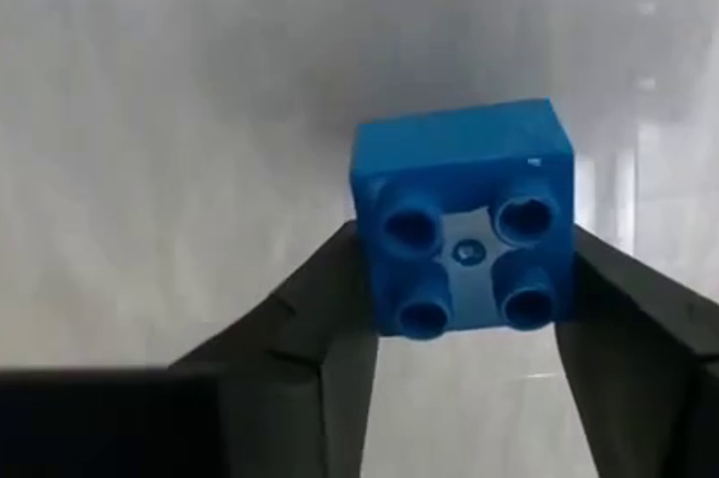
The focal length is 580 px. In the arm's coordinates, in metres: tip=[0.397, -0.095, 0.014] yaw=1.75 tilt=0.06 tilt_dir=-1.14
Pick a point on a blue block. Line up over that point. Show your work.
Blue block: pixel (461, 174)
Spot straight below the gripper: (458, 260)
Error right in the picture ≈ -0.001 m
Error up in the picture ≈ 0.026 m
Picture right, in the arm's axes = (cos(yaw), sin(yaw)) = (cos(1.75), sin(1.75)) = (-0.178, 0.984)
Picture up, in the arm's axes = (-sin(yaw), cos(yaw)) = (-0.984, -0.178)
Move = error right × picture right + error up × picture up = -0.001 × (-0.178, 0.984) + 0.026 × (-0.984, -0.178) = (-0.025, -0.006) m
Target = tip + move = (0.397, -0.095) + (-0.025, -0.006) = (0.372, -0.101) m
Distance to move = √((-0.025)² + (-0.006)²) = 0.026 m
Lined up before the move (within 0.02 m)? 0.026 ≥ 0.02, so no
